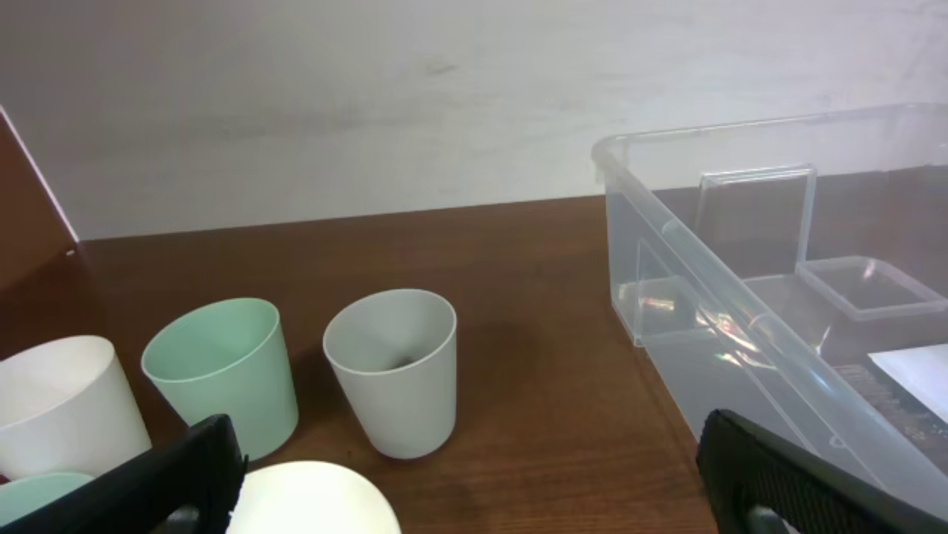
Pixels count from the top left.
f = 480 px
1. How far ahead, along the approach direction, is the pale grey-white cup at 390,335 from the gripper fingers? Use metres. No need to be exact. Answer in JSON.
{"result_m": 0.20}
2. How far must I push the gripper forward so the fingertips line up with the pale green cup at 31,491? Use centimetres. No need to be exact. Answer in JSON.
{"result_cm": 10}
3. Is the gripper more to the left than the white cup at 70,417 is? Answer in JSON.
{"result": false}
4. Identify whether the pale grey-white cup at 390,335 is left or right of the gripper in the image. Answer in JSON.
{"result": "left"}
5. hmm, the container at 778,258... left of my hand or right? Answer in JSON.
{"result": "right"}
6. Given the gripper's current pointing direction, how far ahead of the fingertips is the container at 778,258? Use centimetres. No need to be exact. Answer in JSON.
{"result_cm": 31}
